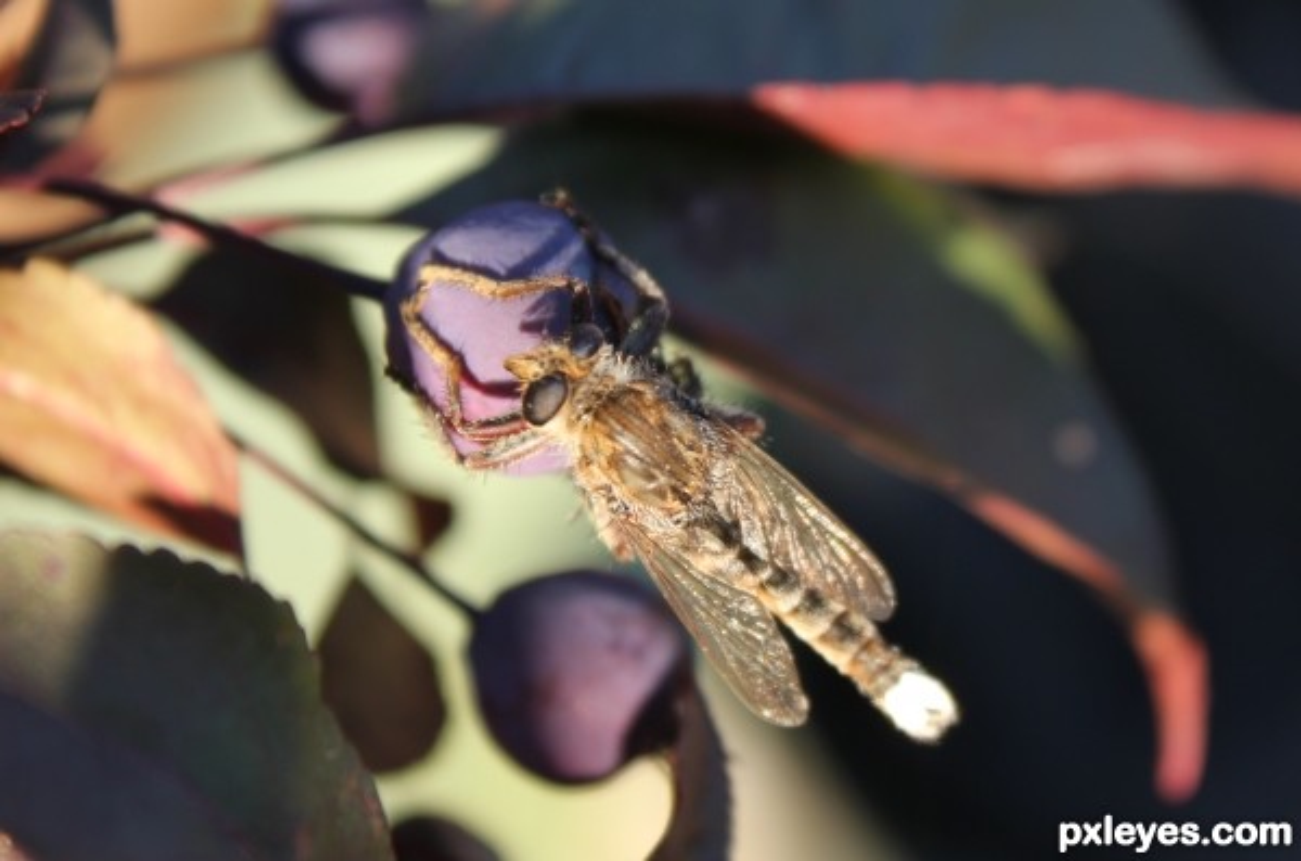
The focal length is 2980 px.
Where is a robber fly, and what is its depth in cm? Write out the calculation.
Location: (712, 519)
Endpoints: (417, 315), (924, 740)
Size in the image = sqrt((924 - 417)**2 + (740 - 315)**2) = 662 px
True size ~ 2.6 cm
Depth = focal length * true size / size in the image = 2980 * 2.6 / 662 = 11.7 cm
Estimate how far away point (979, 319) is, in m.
0.124
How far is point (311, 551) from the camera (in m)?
0.117
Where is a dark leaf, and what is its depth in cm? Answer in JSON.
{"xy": [380, 682], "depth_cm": 11.0}
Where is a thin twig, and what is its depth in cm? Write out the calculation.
Location: (215, 235)
Endpoints: (50, 178), (384, 291)
Size in the image = sqrt((384 - 50)**2 + (291 - 178)**2) = 353 px
True size ~ 1.3 cm
Depth = focal length * true size / size in the image = 2980 * 1.3 / 353 = 11.0 cm
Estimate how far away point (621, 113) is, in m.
0.121
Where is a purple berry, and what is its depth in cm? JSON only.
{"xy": [495, 317], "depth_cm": 10.5}
